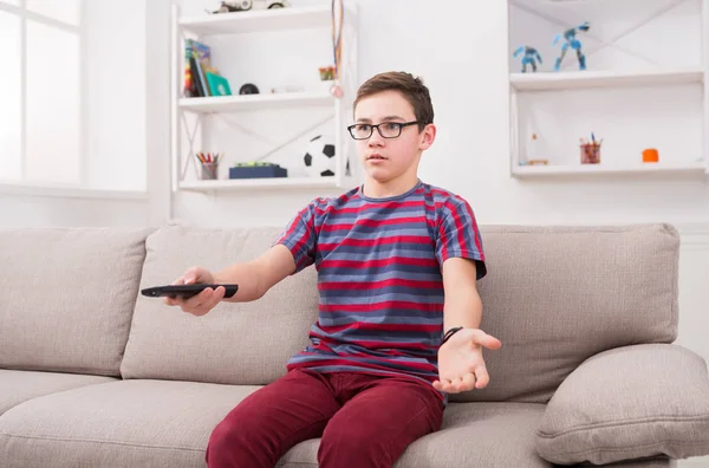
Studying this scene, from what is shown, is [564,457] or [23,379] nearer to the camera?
[564,457]

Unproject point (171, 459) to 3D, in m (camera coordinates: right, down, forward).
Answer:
(-0.33, 0.41, 1.45)

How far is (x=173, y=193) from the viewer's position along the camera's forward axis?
12.0ft

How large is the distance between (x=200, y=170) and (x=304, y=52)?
70 centimetres

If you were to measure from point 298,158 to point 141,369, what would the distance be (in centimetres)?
170

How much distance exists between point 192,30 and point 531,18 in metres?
1.44

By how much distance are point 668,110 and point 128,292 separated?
6.90 ft

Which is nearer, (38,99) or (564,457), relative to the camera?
(564,457)

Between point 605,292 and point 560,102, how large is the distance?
1.65 meters

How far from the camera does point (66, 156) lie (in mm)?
3488

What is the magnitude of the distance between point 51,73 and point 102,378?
190 cm

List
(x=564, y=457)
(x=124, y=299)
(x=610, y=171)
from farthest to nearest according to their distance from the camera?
1. (x=610, y=171)
2. (x=124, y=299)
3. (x=564, y=457)

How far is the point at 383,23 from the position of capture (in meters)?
3.36

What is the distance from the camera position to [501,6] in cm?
322

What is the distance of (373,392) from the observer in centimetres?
141

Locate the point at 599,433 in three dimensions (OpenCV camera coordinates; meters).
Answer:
(0.37, 0.30, 1.21)

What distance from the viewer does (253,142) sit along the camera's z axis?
11.7 feet

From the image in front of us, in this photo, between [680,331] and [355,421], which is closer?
[355,421]

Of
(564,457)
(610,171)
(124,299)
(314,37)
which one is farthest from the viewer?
(314,37)

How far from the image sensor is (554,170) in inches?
117

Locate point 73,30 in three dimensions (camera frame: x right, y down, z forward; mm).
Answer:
(-1215, -882, 3496)

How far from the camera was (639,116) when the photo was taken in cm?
307

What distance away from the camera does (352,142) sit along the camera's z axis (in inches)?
134
